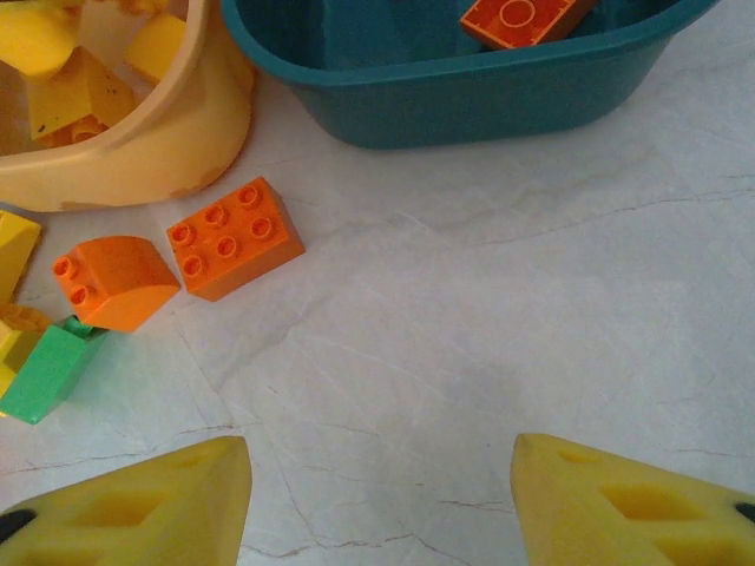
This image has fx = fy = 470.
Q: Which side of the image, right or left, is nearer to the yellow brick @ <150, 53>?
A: left
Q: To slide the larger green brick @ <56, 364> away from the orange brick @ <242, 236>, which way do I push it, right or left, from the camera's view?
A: left
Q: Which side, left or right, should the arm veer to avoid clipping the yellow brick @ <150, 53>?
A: right
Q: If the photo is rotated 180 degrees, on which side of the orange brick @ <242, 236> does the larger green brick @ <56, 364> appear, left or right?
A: right
